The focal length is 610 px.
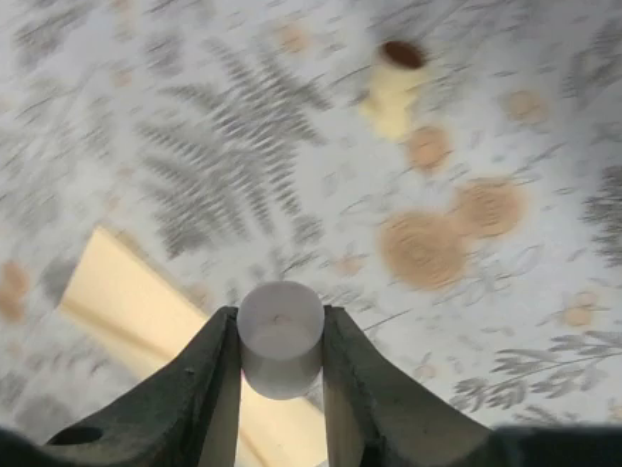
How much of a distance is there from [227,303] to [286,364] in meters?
0.262

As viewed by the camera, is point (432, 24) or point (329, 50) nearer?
point (432, 24)

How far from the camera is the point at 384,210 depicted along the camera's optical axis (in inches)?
12.12

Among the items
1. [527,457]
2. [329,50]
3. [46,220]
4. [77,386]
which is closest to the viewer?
[527,457]

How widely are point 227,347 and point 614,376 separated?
0.252 m

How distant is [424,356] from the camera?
0.343 metres

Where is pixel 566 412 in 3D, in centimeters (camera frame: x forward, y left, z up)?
(32.2, -13.2, -9.3)

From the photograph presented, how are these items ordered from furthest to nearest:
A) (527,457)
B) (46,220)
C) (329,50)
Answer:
(46,220) → (329,50) → (527,457)

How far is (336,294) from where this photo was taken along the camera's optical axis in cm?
34.7

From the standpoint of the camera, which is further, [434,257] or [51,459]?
[434,257]

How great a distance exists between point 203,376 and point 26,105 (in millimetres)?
338

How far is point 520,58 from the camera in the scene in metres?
0.248

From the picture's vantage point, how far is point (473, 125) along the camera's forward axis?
26.9cm

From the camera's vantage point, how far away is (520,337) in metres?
0.311

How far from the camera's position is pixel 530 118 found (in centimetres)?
25.8

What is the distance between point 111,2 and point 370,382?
0.936 ft

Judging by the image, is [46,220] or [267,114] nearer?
[267,114]

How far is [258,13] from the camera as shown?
0.931 feet

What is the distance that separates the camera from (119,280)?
16.36 inches

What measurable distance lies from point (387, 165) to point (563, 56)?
3.51 inches

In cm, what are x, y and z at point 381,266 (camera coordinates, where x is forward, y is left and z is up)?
(32.4, -3.7, -1.7)

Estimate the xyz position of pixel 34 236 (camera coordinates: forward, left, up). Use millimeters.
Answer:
(436, 201, -2)

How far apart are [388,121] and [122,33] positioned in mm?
152
